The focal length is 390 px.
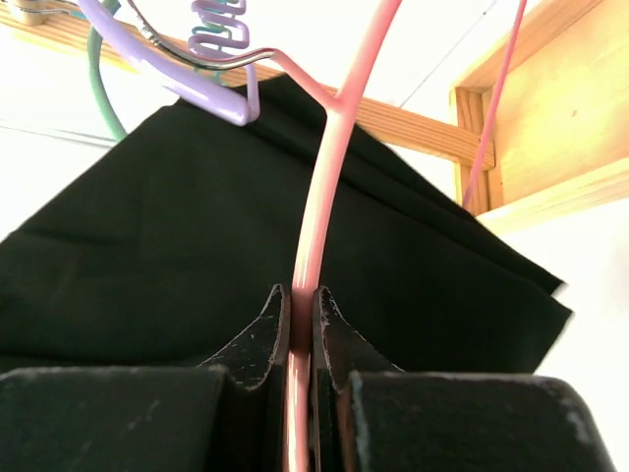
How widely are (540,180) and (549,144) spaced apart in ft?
0.139

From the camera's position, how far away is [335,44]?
685 millimetres

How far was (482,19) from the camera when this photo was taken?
60.7 cm

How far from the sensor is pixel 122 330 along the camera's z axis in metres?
0.175

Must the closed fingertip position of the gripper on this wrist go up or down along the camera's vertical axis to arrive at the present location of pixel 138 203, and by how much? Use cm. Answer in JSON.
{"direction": "up", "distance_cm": 3.8}

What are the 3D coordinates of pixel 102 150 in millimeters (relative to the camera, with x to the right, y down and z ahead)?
(-533, -223, 962)

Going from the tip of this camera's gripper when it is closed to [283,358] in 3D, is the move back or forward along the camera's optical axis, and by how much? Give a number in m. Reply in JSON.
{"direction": "back", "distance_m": 0.067}

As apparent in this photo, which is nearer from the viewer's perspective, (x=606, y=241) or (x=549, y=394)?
(x=549, y=394)

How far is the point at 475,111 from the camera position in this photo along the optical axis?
21.43 inches

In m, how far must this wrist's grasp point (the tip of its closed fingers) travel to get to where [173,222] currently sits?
0.081

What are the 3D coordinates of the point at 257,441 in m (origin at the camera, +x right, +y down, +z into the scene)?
(-0.007, 0.026, 0.049)

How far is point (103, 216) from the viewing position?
0.592ft

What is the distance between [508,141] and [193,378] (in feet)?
1.825

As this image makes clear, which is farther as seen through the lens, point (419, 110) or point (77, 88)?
point (77, 88)

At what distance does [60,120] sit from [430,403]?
110.5 cm

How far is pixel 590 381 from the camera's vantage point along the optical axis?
36.6 centimetres

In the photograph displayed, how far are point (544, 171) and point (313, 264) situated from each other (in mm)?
422

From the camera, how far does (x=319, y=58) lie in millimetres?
717

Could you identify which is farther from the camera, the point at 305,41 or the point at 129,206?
the point at 305,41

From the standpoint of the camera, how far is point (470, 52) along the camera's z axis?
610 millimetres

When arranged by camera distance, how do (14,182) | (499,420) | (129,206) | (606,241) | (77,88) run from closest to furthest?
1. (499,420)
2. (129,206)
3. (606,241)
4. (77,88)
5. (14,182)

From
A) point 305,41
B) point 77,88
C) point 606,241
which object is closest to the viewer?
point 606,241

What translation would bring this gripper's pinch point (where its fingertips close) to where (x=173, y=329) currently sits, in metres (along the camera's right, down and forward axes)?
(-0.062, 0.022, 0.030)

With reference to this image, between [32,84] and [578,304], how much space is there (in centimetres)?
102.0

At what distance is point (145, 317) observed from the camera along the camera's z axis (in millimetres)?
178

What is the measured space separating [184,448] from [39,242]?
0.603 ft

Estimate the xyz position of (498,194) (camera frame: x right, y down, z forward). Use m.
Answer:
(0.243, -0.059, 0.505)
